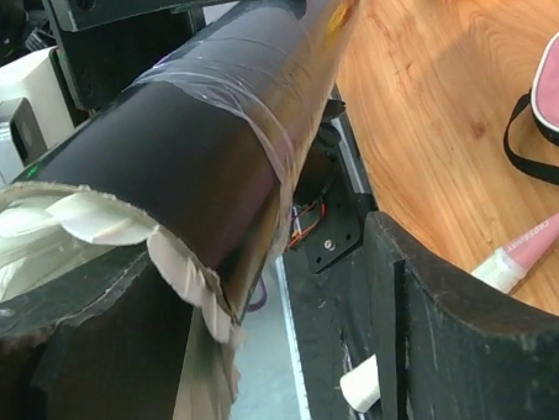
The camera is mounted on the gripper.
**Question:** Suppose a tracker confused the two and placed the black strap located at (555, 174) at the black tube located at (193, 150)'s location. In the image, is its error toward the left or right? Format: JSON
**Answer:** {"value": "left"}

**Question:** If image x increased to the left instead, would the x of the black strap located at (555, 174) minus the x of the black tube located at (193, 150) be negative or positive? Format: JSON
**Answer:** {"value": "negative"}

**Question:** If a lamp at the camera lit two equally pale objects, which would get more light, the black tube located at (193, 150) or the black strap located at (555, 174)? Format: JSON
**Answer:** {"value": "the black tube"}

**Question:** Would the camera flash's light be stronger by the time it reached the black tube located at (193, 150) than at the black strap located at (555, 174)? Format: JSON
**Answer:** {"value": "yes"}

